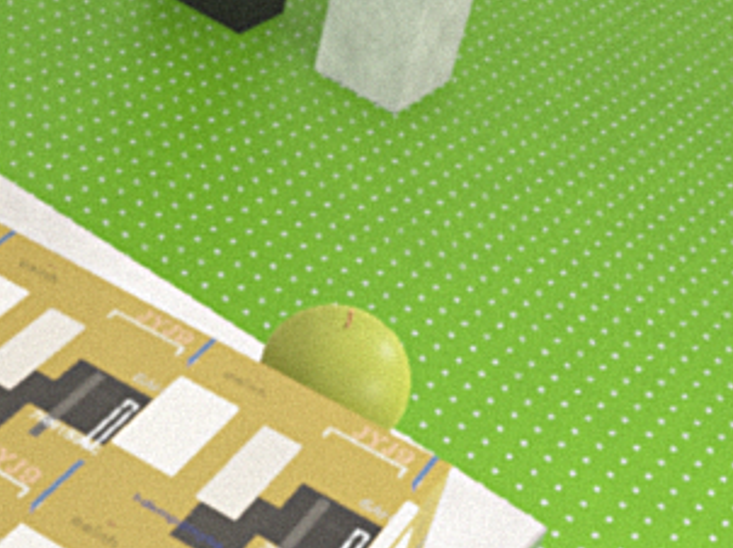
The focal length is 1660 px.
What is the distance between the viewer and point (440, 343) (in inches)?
80.22

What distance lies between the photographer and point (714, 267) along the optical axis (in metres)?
2.293

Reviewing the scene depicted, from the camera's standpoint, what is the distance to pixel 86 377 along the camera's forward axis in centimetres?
75.0

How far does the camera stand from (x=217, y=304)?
2.004 metres

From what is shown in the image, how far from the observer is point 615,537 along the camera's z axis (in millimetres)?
1838

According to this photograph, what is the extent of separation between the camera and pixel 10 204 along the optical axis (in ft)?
3.061

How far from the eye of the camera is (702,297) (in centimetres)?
223.3

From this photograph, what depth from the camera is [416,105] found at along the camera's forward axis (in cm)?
246.5

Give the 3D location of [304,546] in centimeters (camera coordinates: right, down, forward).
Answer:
(-2.6, 11.5, 69.8)

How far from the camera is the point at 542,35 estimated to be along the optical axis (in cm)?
271.9
